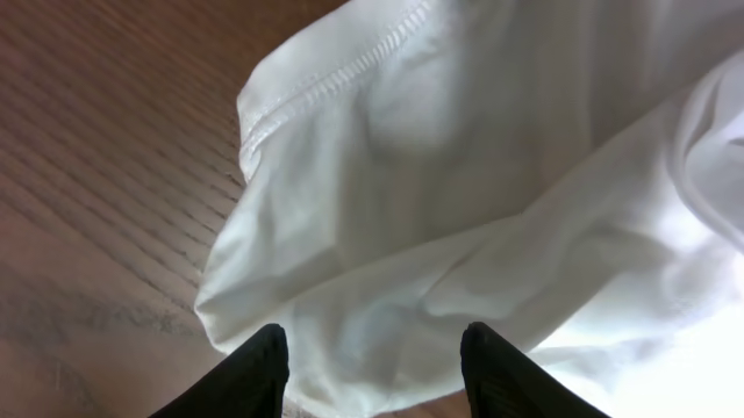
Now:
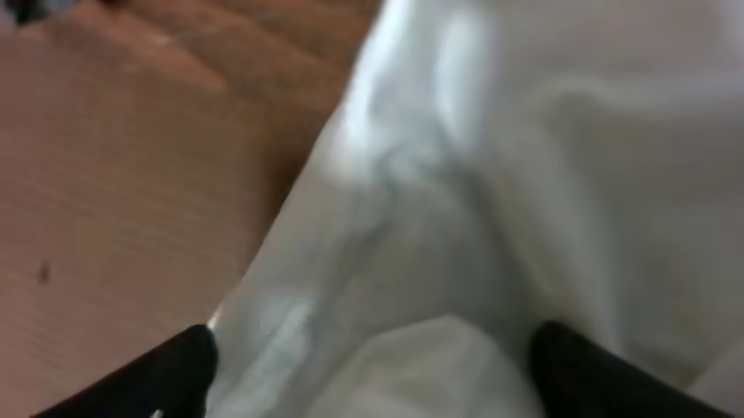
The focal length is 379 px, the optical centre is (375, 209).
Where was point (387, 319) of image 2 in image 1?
[457, 49]
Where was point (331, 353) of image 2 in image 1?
[405, 63]
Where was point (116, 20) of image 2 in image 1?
out of view
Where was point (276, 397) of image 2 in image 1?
[348, 86]
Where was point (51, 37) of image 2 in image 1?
out of view
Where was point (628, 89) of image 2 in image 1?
out of view
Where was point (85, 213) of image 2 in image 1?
out of view
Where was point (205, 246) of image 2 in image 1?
out of view
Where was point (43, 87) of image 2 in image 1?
out of view
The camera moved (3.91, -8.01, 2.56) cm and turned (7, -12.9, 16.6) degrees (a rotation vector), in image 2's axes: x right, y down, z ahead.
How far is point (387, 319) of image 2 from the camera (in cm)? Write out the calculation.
Match in image 1: (457, 49)
Lens distortion: small
Corrected for the turn = (457, 49) rotated by (-7, 12.9, -16.6) degrees = (500, 64)
Parallax in y = 64 - 319 = -255 px
Pixels from centre = 64 - 209 = -145 px
Depth = (focal length * move down - pixels from centre * move ahead) / parallax = (379 * (-8.01) - (-145) * 2.56) / (-255) = (-3035.79 - (-371.2)) / (-255) = -2664.59 / (-255) = 10.4 cm
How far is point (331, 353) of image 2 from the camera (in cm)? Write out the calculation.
Match in image 1: (405, 63)
Lens distortion: small
Corrected for the turn = (405, 63) rotated by (-7, 12.9, -16.6) degrees = (453, 95)
Parallax in y = 95 - 353 = -258 px
Pixels from centre = 95 - 209 = -114 px
Depth = (focal length * move down - pixels from centre * move ahead) / parallax = (379 * (-8.01) - (-114) * 2.56) / (-258) = (-3035.79 - (-291.84)) / (-258) = -2743.95 / (-258) = 10.6 cm
